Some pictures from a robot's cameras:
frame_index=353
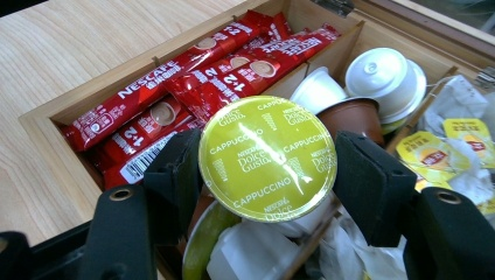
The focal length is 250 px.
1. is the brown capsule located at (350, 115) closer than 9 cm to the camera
No
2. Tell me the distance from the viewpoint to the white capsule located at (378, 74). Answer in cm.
About 16.0 cm
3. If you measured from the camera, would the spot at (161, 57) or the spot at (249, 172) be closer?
The spot at (249, 172)
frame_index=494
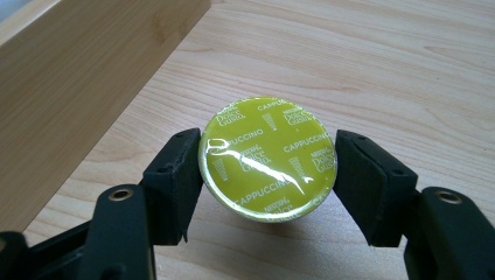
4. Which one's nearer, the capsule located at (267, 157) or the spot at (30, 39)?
The capsule located at (267, 157)
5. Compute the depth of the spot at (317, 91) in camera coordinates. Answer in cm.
About 17.7 cm
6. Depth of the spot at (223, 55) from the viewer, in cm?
About 19.8 cm
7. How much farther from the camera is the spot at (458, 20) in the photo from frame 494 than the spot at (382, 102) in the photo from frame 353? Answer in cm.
4.5 cm
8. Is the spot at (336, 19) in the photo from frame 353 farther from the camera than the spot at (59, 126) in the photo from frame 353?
Yes
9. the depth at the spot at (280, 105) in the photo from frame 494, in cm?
About 9.4 cm
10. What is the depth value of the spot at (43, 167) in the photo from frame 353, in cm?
About 19.9 cm
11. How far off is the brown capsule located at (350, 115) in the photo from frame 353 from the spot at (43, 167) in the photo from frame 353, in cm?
About 23.1 cm
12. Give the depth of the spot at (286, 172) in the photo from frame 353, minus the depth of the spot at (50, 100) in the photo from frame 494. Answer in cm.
-4.5 cm
